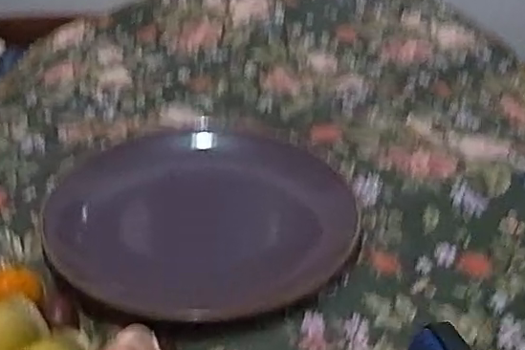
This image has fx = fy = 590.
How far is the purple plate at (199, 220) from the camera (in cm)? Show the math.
Real span ≈ 19.0 cm
Edges: (42, 233), (359, 218)
Span in pixels = √((359 - 42)² + (233 - 218)²) = 317 px
Distance from the camera = focal length × real span / span in pixels = 590 × 19.0 / 317 = 35.4 cm
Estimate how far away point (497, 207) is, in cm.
37.0
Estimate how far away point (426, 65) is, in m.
0.592
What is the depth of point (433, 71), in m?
0.576
